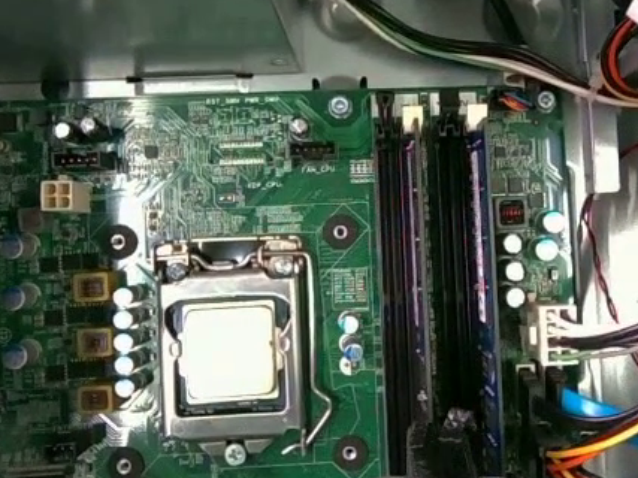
> If the fingers spread to 0.02 metres, is the CPU socket too wide for them?
(a) Yes
(b) No
a
> what sideways direction should the motherboard @ (202,303) move in to be centred in the image horizontally?
(a) left
(b) right
b
> If the motherboard @ (202,303) marks the destination, how far should the CPU socket @ (232,312) travel left/right, up/down and forward/back as the camera sees it? (Unit: meters)
left 0.010 metres, up 0.003 metres, back 0.000 metres
